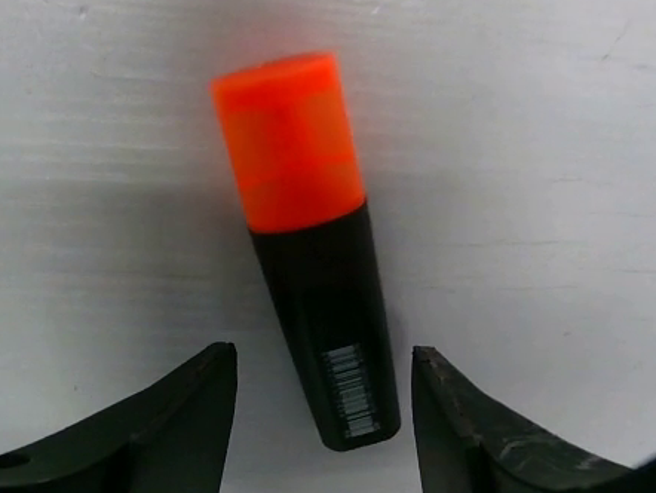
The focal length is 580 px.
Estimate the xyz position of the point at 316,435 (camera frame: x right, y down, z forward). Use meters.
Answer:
(-0.003, 0.058, 0.174)

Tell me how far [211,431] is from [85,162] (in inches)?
2.58

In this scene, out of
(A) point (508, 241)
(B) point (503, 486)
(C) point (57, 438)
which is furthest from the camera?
(A) point (508, 241)

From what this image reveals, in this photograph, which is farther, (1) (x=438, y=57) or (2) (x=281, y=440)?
(2) (x=281, y=440)

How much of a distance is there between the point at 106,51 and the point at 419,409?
10.1 cm

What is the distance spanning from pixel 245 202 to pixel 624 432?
0.155 meters

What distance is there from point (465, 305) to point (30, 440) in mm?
128

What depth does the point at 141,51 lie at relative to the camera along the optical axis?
0.125m

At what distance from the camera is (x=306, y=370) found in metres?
0.150

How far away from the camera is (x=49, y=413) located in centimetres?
15.7

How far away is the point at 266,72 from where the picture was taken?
0.120m

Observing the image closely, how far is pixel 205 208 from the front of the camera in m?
0.140

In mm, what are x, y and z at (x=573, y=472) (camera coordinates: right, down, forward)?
(29, 27, 66)

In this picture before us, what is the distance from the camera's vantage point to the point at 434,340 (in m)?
0.165

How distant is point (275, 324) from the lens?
15.6cm

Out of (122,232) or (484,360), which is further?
(484,360)

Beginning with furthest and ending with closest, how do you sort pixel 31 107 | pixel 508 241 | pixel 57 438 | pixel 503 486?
pixel 508 241, pixel 31 107, pixel 57 438, pixel 503 486

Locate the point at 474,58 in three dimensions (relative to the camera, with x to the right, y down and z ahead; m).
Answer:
(0.033, -0.042, 0.135)

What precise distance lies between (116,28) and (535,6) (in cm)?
9.0

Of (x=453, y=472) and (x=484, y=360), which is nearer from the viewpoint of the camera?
(x=453, y=472)

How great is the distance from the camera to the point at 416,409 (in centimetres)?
13.1

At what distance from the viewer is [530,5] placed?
0.132m

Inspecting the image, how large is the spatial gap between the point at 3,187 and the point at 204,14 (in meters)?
0.059
